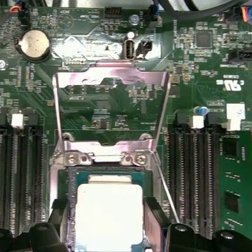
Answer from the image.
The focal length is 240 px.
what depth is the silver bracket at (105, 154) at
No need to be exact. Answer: 6 inches
